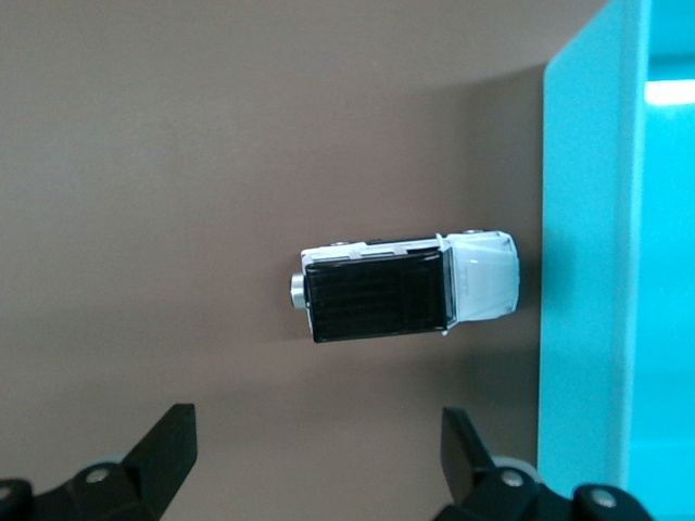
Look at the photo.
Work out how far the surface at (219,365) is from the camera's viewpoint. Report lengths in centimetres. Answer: 27.3 cm
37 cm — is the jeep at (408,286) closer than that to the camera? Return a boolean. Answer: true
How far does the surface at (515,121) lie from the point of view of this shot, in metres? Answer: 0.251 m
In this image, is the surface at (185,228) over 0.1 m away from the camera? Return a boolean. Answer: true
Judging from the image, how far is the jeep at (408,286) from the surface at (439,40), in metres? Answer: 0.146 m
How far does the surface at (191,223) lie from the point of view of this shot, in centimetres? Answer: 26.0 cm
